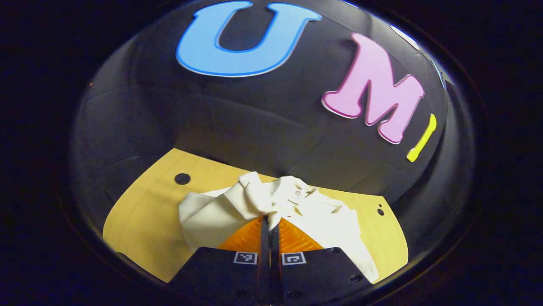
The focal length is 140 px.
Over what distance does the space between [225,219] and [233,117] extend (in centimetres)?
25.9

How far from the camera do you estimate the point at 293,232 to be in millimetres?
99

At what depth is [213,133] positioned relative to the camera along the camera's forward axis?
0.350m

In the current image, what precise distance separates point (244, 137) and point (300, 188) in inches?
10.50

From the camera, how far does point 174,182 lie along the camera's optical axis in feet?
1.047

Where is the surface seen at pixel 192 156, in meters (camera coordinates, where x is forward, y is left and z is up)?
(0.430, 0.284, -0.002)

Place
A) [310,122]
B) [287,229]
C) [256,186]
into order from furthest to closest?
[310,122] > [256,186] > [287,229]

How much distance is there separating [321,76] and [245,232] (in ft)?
1.064

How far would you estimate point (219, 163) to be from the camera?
0.444 m

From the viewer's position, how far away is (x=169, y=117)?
0.997ft

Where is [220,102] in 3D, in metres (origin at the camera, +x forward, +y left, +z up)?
(0.283, 0.119, 0.145)

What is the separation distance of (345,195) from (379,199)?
268mm

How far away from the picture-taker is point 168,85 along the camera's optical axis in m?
0.231

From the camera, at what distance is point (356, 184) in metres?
0.469

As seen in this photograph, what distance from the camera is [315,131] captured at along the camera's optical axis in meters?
0.325

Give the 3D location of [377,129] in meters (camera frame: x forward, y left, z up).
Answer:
(0.298, -0.308, 0.088)

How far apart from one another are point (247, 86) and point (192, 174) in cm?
32.5

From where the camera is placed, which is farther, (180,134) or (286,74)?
(180,134)

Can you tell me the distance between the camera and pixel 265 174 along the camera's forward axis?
1.486ft

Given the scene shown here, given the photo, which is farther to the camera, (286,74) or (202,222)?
(286,74)

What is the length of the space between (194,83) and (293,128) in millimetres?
279

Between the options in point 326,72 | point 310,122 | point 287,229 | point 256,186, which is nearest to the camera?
point 287,229
